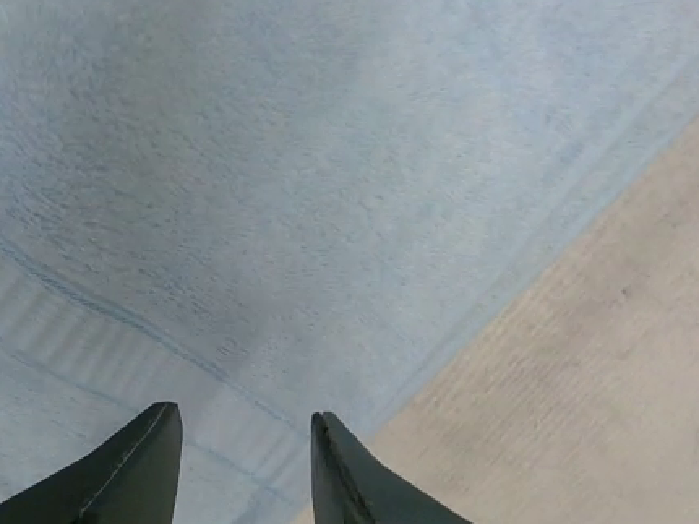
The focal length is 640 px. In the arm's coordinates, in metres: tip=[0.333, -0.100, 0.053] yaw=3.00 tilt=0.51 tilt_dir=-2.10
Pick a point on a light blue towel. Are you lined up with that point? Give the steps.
Light blue towel: pixel (240, 187)
Where the gripper would land: (219, 348)
Gap right in the picture ≈ 0.007 m
Gap up in the picture ≈ 0.046 m
Picture right, in the arm's axes = (cos(yaw), sin(yaw)) = (cos(3.00), sin(3.00)) = (-0.990, 0.141)
Picture up, in the arm's axes = (-sin(yaw), cos(yaw)) = (-0.141, -0.990)
Move = gap right · picture right + gap up · picture up = 0.007 · (-0.990, 0.141) + 0.046 · (-0.141, -0.990) = (-0.013, -0.045) m
Target = tip + move = (0.333, -0.100) + (-0.013, -0.045) = (0.320, -0.145) m
Length of the move = √((-0.013)² + (-0.045)²) = 0.047 m
Lined up (within 0.02 m)? 0.047 ≥ 0.02, so no
